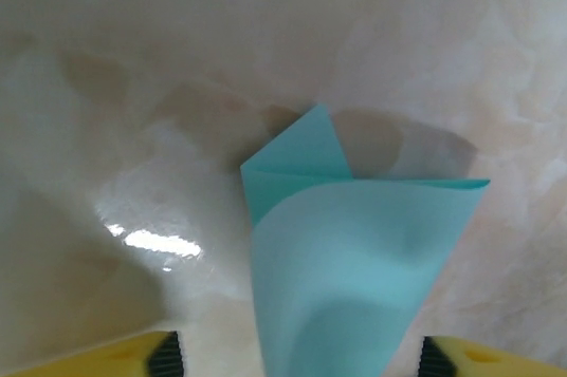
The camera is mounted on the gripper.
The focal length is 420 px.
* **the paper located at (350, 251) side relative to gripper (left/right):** right
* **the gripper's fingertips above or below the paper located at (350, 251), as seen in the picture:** below
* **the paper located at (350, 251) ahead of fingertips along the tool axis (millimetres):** 16
